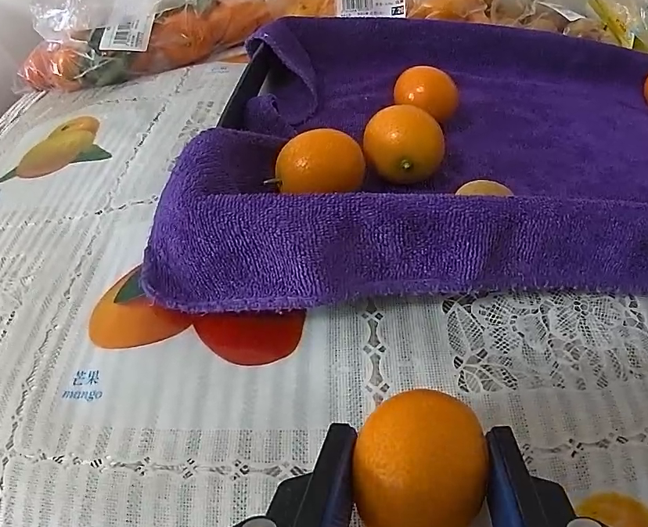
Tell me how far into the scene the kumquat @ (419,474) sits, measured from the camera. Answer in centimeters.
8.8 cm

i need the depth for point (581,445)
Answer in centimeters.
11.4 cm

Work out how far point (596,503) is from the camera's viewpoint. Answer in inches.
4.0 in

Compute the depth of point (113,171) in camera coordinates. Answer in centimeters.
23.3 cm

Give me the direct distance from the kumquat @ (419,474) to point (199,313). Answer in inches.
3.6 in

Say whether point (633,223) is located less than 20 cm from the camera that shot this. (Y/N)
Y

